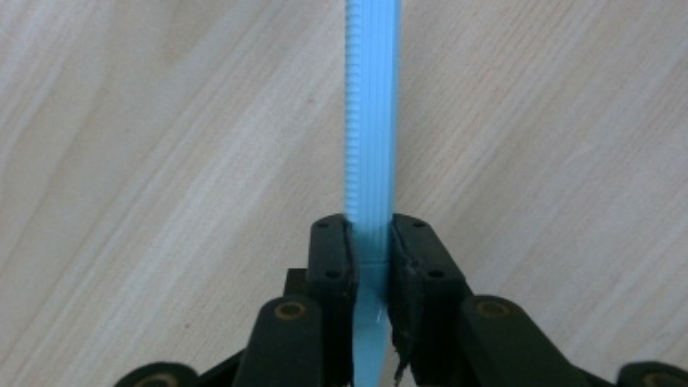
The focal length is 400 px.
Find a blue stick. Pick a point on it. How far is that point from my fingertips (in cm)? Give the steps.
Where the fingertips would meet: at (369, 245), depth ≈ 11.4 cm
Blue stick: at (371, 137), depth ≈ 8.7 cm
Ahead = object depth - fingertip depth = 8.7 - 11.4 = -2.7 cm
Right of the fingertips ≈ -0.2 cm
Down from the fingertips ≈ -2.5 cm
Straight-line distance = √(ahead² + right² + down²) = √((-2.7)² + (-0.2)² + (-2.5)²) = 3.7 cm
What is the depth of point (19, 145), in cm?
13.4
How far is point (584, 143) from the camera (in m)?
0.125
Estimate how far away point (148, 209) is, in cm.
13.3
